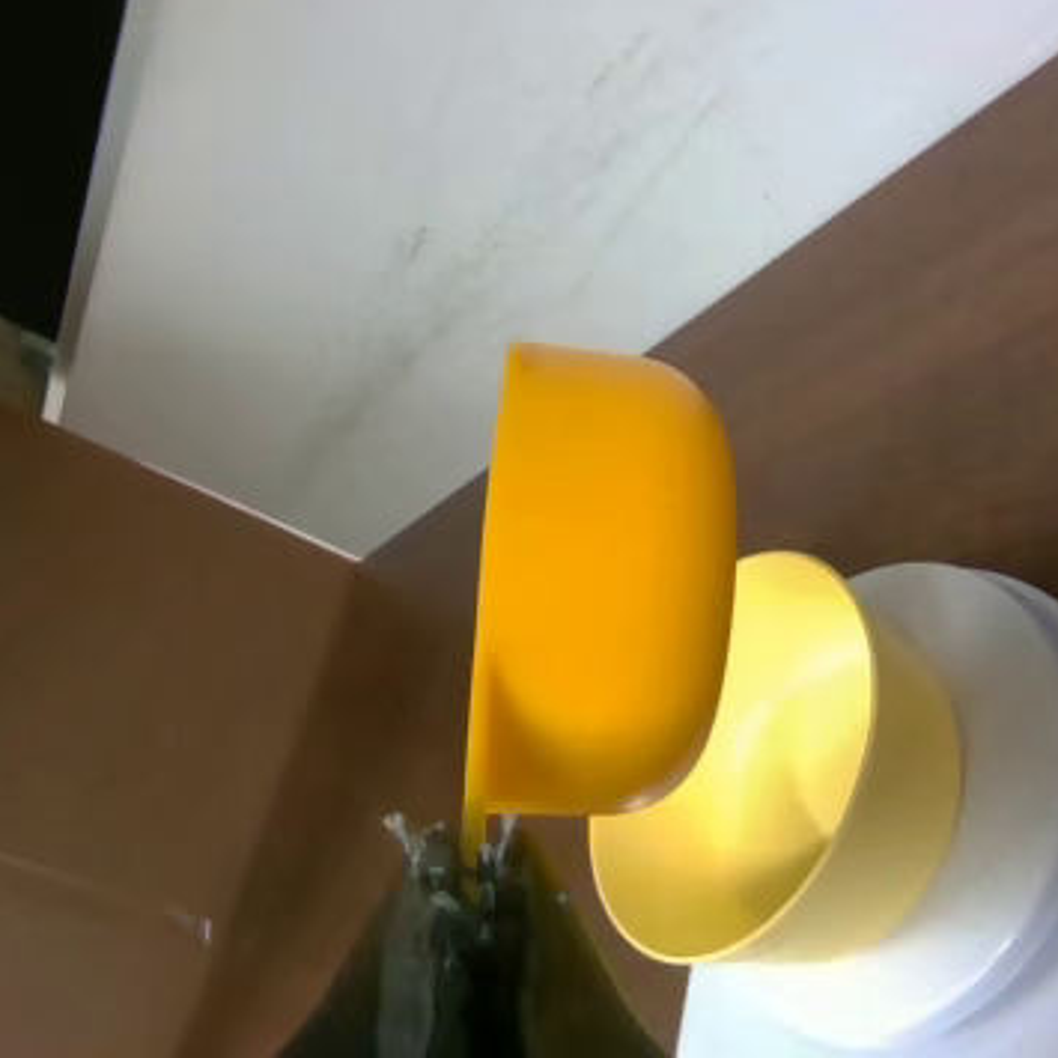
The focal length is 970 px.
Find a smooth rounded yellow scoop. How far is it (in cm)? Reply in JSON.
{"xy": [606, 579], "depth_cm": 9.4}
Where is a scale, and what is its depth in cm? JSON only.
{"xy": [1023, 967], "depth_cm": 22.8}
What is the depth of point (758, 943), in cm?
23.1
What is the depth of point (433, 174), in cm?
58.5
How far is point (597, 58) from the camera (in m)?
0.486
